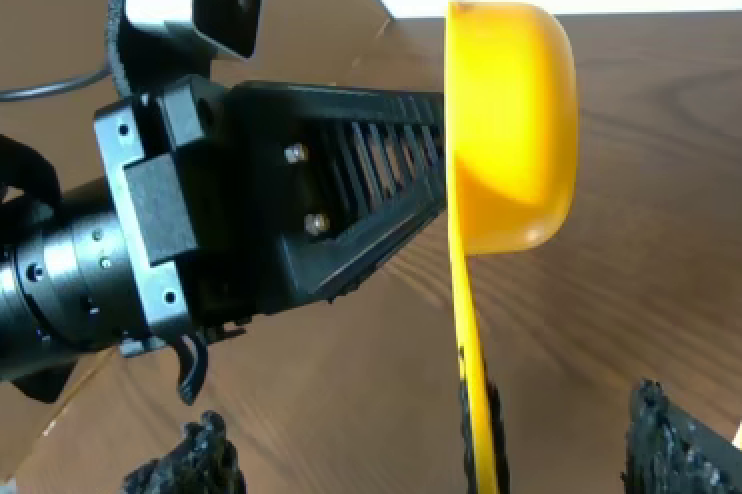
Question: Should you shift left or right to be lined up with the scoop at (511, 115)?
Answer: From what I can see, right.

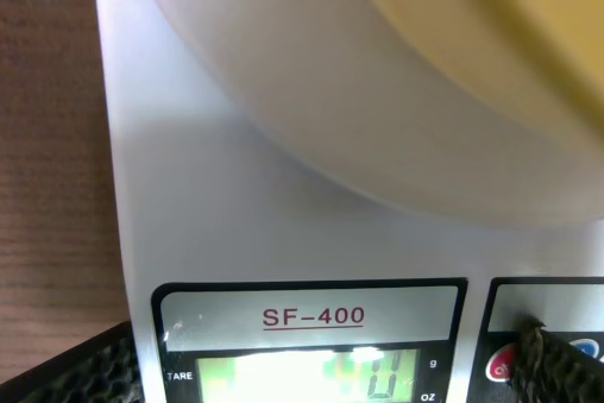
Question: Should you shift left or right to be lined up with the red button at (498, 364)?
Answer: From what I can see, right.

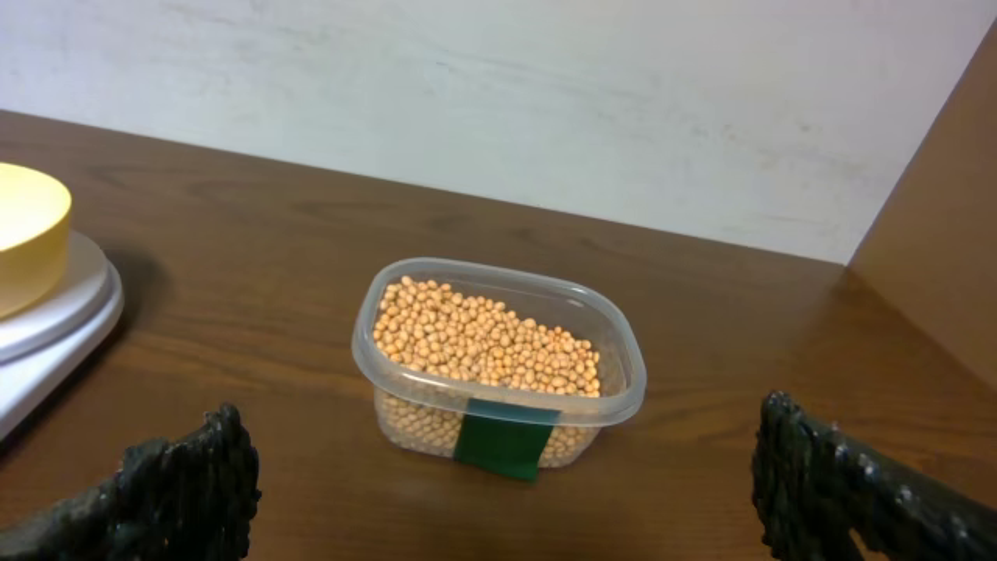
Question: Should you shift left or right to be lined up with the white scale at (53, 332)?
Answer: From what I can see, left.

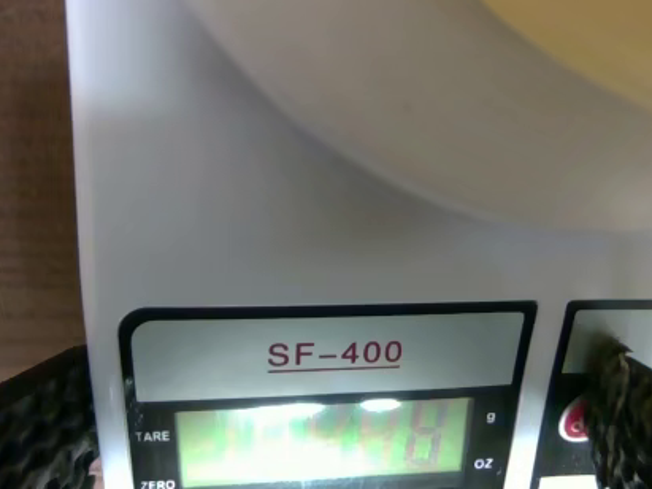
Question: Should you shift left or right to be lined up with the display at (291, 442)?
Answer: From what I can see, left.

